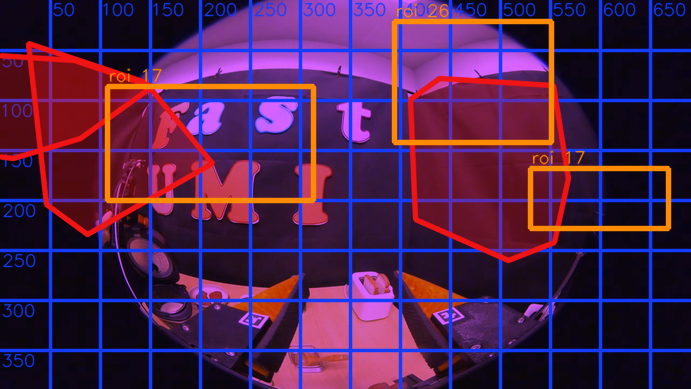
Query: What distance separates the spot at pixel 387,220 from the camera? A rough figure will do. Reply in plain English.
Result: Along the camera's viewing axis, the spot at pixel 387,220 is 887 mm out.
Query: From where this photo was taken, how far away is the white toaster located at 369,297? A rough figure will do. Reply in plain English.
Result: From the look of it, the white toaster located at 369,297 is 464 mm from the camera.
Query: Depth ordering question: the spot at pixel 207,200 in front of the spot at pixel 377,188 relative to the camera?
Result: yes
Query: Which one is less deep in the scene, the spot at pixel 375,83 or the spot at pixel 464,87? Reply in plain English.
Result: Of the spot at pixel 375,83 and the spot at pixel 464,87, the lower depth value goes to the spot at pixel 464,87.
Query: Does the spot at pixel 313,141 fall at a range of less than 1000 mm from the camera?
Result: yes
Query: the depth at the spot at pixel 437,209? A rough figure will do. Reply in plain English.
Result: Seen from the camera, the spot at pixel 437,209 lies at a depth of 799 mm.
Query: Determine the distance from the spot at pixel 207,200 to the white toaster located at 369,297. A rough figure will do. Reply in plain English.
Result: Between the spot at pixel 207,200 and the white toaster located at 369,297, the distance is 797 mm.
